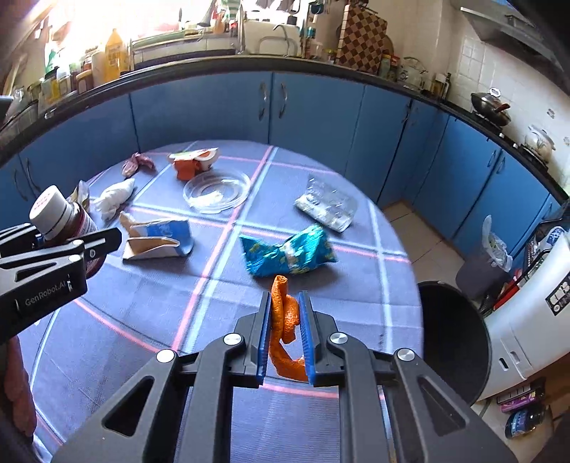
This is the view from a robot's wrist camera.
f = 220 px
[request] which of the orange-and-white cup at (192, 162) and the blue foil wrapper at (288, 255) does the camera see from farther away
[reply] the orange-and-white cup
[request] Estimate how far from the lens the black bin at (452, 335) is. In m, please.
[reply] around 0.300 metres
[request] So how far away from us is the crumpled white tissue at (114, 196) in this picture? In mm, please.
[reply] around 230 millimetres
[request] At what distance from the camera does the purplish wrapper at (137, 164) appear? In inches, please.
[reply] around 12.5 inches
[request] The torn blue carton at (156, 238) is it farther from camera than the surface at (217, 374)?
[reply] yes
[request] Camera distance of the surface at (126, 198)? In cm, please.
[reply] around 25.2 centimetres
